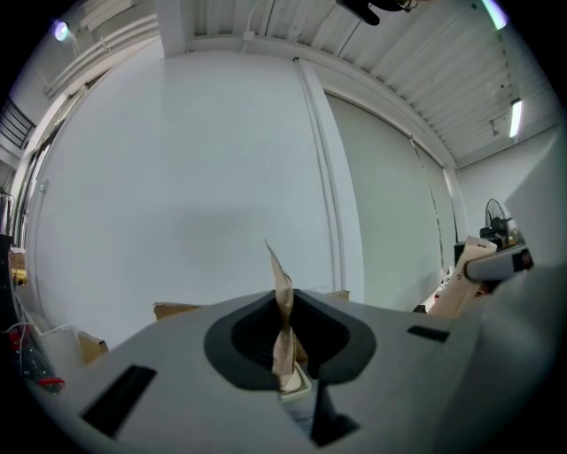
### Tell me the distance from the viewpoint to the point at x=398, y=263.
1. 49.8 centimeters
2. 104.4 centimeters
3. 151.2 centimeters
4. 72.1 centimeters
4

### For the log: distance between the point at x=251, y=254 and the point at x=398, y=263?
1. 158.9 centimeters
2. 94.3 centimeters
2

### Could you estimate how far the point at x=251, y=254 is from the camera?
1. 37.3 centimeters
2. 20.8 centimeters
1

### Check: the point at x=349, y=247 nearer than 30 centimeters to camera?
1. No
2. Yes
1

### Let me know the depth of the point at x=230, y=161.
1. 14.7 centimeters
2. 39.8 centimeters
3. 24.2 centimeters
2

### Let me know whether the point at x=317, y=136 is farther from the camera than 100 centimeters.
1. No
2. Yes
1

